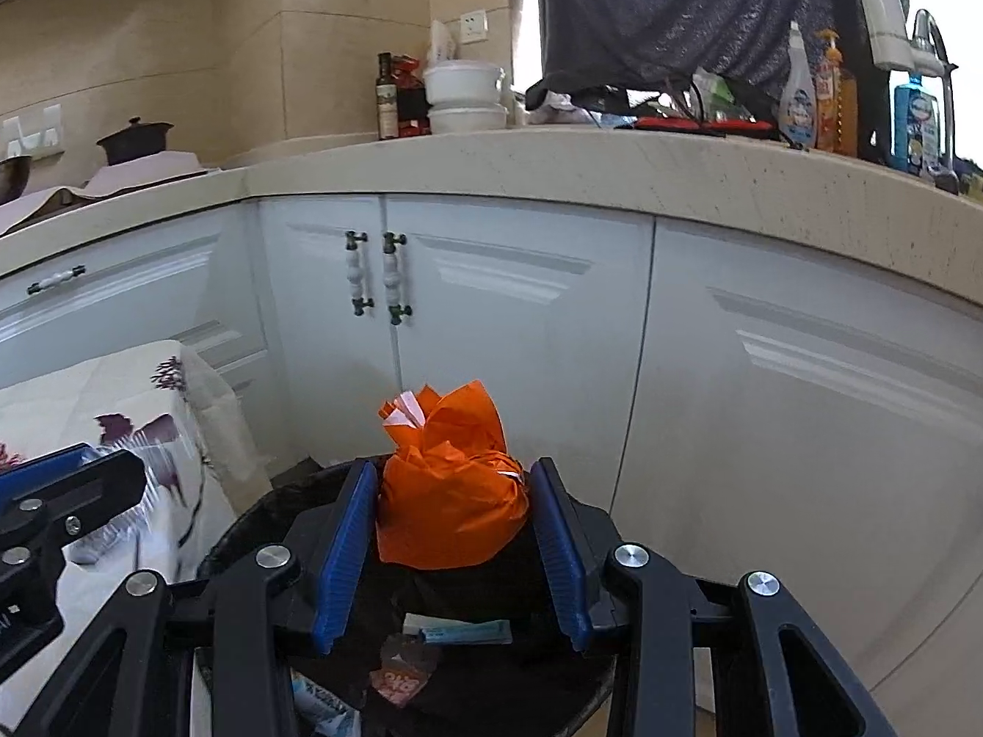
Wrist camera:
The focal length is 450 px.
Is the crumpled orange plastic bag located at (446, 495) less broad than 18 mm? no
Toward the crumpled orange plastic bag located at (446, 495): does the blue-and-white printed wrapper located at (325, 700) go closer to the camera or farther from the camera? closer
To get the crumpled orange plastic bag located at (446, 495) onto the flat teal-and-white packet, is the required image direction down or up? down
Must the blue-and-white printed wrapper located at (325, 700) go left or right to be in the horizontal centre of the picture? right
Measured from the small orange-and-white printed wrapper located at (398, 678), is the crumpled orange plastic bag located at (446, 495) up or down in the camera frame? up
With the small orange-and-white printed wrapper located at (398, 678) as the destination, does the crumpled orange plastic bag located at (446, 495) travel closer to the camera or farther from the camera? farther
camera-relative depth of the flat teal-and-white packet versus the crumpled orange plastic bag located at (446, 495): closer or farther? farther
